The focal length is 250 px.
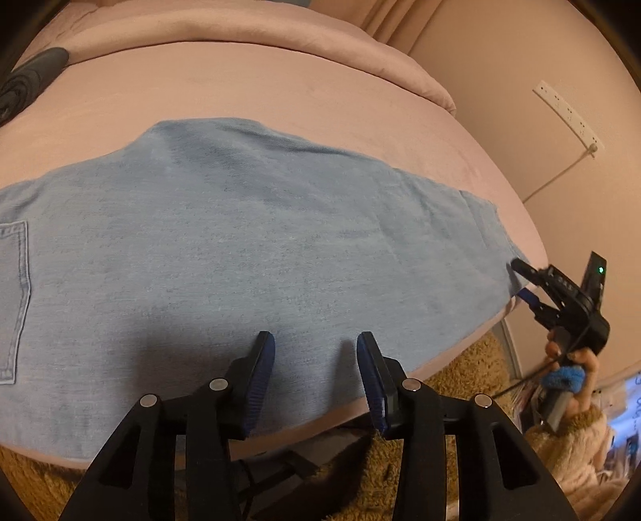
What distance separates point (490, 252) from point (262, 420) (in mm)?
297

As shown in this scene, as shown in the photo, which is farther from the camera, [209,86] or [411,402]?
[209,86]

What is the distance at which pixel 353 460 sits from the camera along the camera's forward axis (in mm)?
222

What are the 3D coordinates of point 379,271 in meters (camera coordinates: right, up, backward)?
(0.040, 0.001, -0.163)

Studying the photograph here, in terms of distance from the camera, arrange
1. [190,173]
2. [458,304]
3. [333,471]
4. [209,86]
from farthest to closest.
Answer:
[333,471] > [209,86] > [458,304] > [190,173]

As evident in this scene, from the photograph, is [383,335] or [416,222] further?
[416,222]

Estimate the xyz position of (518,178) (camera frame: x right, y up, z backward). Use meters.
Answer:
(0.815, 0.391, -0.712)

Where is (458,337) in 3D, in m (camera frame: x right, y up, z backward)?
(0.111, -0.051, -0.171)

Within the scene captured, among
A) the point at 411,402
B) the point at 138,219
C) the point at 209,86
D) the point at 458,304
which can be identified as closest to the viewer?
the point at 411,402

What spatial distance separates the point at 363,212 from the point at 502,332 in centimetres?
115.3

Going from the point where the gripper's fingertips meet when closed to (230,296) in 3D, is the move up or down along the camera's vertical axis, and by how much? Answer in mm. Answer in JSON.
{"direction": "up", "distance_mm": 24}

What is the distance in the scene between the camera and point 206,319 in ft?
0.354

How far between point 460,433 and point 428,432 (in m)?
0.022

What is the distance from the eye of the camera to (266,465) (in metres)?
0.401

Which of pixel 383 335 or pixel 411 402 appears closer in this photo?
pixel 411 402

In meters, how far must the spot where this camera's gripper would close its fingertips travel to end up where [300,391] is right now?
0.031

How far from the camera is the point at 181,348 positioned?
0.318 feet

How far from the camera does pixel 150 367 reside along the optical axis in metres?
0.086

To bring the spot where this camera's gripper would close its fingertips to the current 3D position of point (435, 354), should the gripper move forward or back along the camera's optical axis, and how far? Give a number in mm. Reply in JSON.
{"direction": "forward", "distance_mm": 24}

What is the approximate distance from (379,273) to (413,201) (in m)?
0.104

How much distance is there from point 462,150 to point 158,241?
0.582 m

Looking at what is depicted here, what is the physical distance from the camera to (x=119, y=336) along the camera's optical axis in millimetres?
85

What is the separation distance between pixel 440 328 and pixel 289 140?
0.613 feet

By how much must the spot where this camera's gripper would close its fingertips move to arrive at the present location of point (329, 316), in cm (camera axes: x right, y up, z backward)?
(0.6, 1.1, -0.4)

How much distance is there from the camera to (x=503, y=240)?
0.932 ft

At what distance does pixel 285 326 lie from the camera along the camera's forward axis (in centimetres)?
12.3

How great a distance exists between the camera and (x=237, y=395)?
73mm
